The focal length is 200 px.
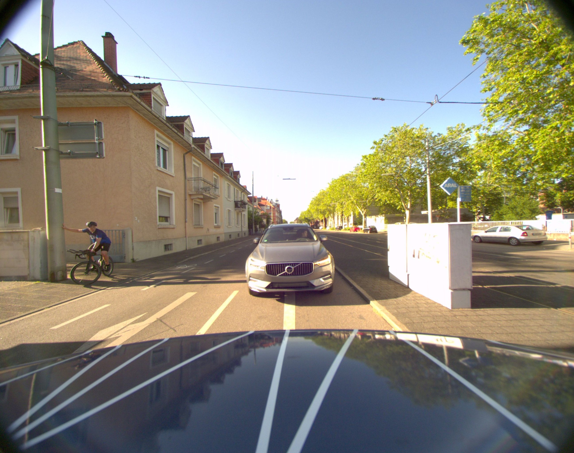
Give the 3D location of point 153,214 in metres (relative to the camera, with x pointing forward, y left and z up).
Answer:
(10.80, 7.20, 0.76)

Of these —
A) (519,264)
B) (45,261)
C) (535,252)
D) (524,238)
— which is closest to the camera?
(45,261)

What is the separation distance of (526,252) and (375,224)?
125 ft

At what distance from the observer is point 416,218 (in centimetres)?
4348

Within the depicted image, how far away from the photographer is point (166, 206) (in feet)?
40.0

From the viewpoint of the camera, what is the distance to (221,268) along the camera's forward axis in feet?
28.6

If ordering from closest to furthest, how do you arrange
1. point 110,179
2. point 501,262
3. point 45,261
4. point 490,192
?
point 45,261, point 501,262, point 110,179, point 490,192

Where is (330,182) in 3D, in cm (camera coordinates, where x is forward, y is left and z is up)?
(6097, -1267, 1411)

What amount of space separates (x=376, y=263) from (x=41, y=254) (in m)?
11.0

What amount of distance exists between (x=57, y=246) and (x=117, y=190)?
417cm

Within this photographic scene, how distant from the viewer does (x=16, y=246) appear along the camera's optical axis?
19.0 ft

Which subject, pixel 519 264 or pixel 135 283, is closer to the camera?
pixel 135 283

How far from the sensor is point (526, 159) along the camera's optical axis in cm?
1401

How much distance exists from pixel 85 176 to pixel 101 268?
544 centimetres

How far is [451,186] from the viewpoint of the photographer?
23.6m

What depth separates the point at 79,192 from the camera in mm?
9224

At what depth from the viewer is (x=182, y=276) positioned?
7432 mm

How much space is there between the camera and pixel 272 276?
3.84 meters

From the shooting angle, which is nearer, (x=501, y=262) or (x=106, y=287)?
(x=106, y=287)

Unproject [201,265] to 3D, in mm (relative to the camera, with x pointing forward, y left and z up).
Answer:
(9678, 4180, -1742)

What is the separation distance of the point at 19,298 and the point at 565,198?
207 feet

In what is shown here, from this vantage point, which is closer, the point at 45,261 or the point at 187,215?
the point at 45,261

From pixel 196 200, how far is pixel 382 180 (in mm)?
23346
